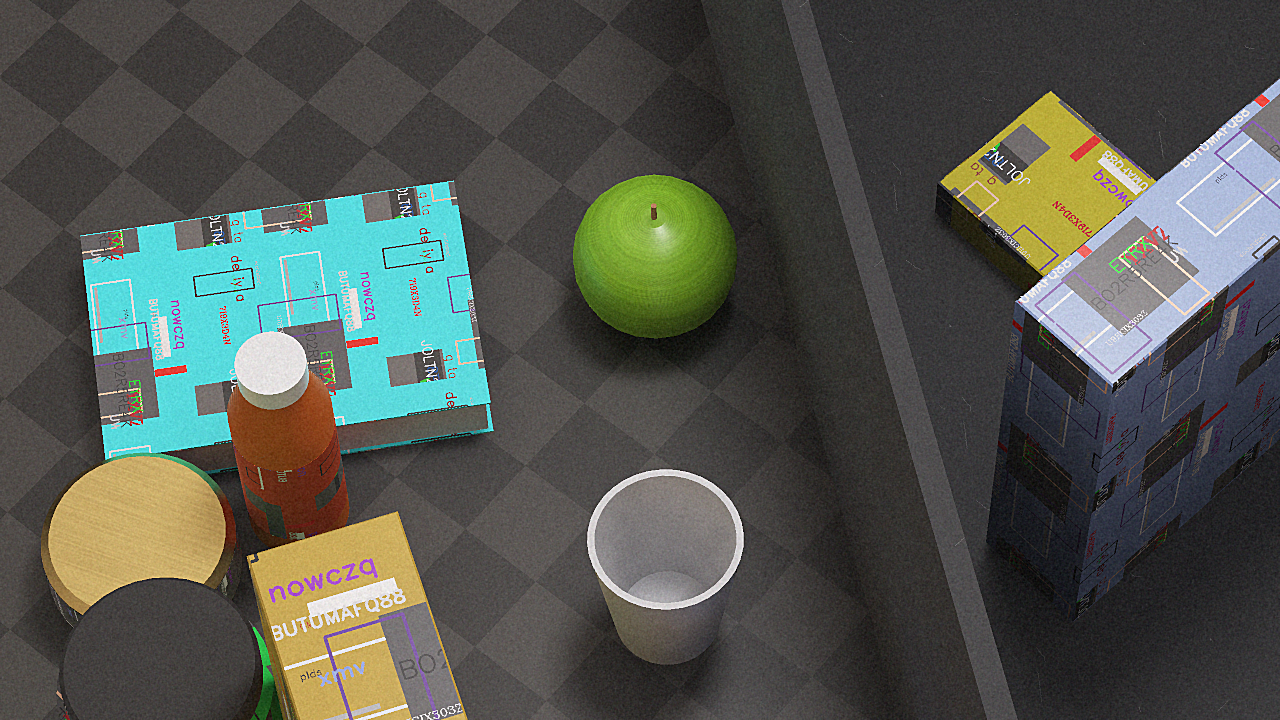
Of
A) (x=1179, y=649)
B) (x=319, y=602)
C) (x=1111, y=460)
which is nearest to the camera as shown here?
(x=319, y=602)

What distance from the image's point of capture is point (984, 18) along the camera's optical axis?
1982mm

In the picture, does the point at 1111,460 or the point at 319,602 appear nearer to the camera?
the point at 319,602

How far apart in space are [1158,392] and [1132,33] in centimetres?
33.2

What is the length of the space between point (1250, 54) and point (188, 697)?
0.62m

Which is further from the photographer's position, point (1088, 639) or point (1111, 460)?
point (1088, 639)

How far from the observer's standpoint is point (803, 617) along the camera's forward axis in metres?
1.83

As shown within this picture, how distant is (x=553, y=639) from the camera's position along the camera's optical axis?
1832 mm

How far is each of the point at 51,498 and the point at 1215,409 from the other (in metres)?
0.52

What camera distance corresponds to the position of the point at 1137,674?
1816mm

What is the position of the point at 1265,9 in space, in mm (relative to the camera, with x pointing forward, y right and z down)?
(1982, 295, -165)

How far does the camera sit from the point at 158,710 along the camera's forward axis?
5.474 feet

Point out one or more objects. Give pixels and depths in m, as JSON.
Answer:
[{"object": "book", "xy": [306, 283], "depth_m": 1.890}, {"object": "can", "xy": [137, 530], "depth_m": 1.822}]

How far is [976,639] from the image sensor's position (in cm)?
158.6

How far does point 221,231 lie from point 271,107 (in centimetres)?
9.0

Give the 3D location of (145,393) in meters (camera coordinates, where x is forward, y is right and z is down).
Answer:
(1.864, -0.219, 0.015)

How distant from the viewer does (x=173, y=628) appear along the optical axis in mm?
1686

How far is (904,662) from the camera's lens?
1759 mm
